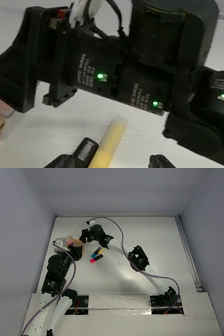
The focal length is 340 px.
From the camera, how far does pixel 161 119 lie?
0.542 meters

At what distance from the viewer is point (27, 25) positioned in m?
0.305

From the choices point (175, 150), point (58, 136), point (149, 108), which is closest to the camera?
point (149, 108)

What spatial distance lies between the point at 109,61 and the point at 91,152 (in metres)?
0.179

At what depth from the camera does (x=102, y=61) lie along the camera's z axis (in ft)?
1.028

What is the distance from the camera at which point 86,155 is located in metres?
0.441

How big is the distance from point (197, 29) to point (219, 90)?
61 mm

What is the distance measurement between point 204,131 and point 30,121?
0.263 m

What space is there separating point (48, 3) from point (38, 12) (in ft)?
1.108

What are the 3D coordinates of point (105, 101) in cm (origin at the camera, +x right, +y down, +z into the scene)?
(-0.9, 2.8, 52.5)

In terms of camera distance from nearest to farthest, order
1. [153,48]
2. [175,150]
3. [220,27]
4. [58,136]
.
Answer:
1. [153,48]
2. [58,136]
3. [175,150]
4. [220,27]

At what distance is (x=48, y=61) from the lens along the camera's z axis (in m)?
0.325

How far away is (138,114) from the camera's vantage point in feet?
1.744

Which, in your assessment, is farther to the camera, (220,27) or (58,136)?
(220,27)

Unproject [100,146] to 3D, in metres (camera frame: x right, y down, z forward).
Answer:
(-0.015, 0.087, 0.461)

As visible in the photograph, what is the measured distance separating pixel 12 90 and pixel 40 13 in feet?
0.276

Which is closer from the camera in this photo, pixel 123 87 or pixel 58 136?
pixel 123 87

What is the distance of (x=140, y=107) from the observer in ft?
1.031

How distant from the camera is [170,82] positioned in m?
0.287

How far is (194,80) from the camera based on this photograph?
27.7 centimetres

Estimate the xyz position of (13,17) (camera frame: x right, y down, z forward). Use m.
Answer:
(-0.159, -0.105, 0.568)

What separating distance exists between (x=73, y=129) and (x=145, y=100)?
0.196m

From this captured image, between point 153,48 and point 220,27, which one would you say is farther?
point 220,27
